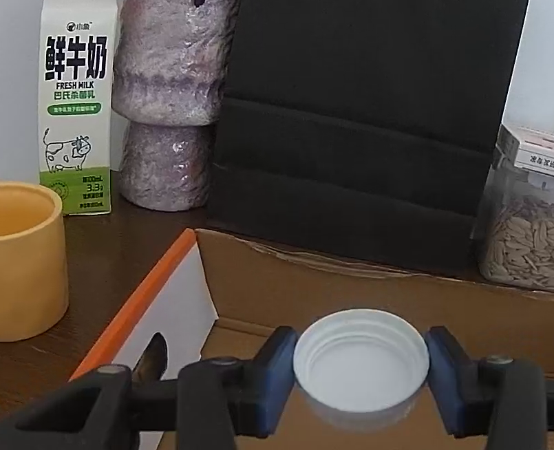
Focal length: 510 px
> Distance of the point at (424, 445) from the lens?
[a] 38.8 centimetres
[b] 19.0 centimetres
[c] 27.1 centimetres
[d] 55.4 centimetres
[c]
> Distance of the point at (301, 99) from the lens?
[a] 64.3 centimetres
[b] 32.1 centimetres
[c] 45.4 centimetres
[c]
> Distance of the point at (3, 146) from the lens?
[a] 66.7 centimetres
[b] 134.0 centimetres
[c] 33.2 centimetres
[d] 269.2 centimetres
[a]
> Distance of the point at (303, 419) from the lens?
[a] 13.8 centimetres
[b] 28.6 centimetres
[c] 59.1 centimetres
[b]
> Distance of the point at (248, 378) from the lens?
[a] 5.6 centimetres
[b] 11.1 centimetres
[b]
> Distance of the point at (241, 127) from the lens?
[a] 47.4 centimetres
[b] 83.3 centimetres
[a]
